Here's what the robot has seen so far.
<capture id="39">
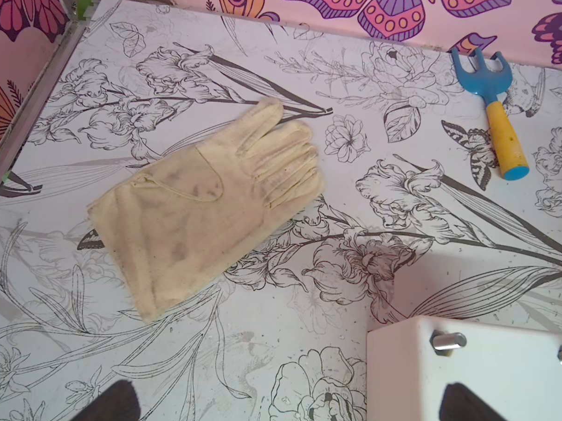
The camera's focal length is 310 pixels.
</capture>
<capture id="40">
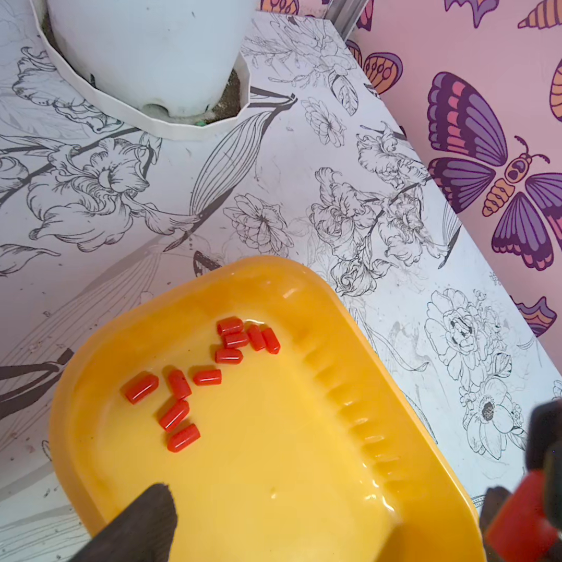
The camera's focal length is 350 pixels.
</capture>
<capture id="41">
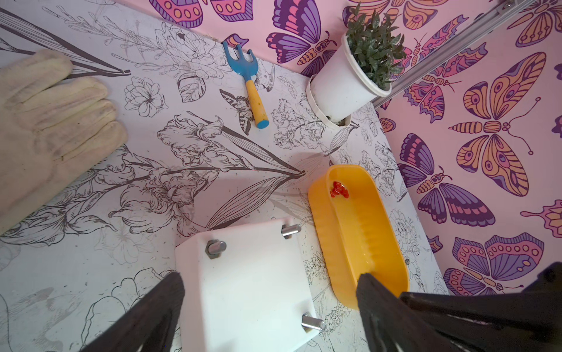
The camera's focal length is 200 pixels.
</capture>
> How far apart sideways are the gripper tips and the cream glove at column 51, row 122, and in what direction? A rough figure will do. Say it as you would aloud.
Left ten inches.
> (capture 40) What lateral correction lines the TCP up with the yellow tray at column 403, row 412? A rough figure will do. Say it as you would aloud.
Right two inches.
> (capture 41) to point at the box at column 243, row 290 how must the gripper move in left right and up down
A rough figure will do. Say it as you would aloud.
Left one inch; down three inches.
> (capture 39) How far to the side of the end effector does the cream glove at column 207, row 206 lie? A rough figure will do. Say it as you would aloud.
Left three inches.
